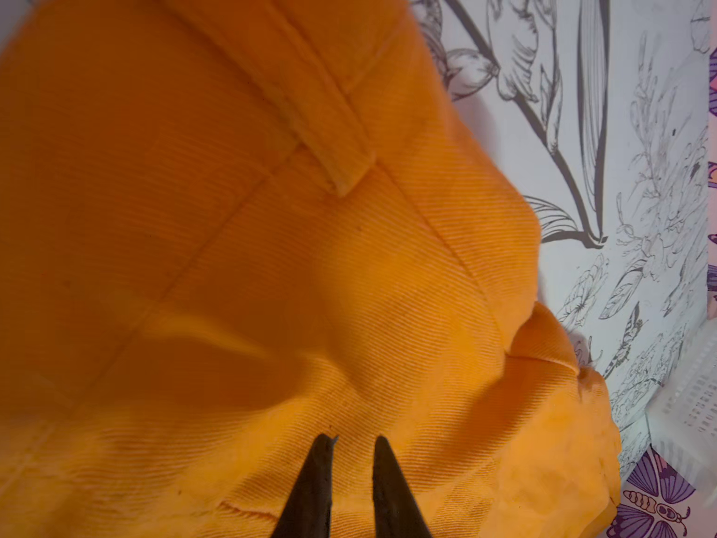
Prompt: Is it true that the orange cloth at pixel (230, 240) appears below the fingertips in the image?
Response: No.

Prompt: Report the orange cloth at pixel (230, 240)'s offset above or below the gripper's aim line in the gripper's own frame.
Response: I'd say 63 millimeters up.

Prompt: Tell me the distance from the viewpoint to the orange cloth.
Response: Somewhere near 68 millimeters.

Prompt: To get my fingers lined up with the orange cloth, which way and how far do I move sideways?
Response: I'd say 27 millimeters to the left.

